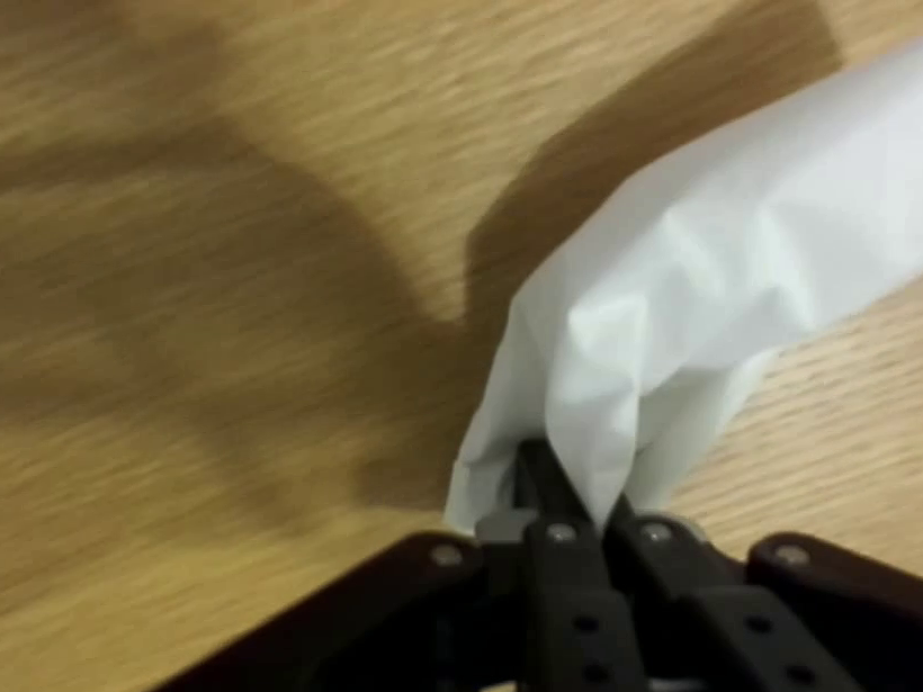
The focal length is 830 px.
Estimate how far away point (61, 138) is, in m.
0.15
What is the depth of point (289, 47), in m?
0.14
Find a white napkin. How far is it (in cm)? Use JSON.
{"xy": [803, 209], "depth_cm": 12.7}
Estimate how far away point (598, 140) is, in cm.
15.1
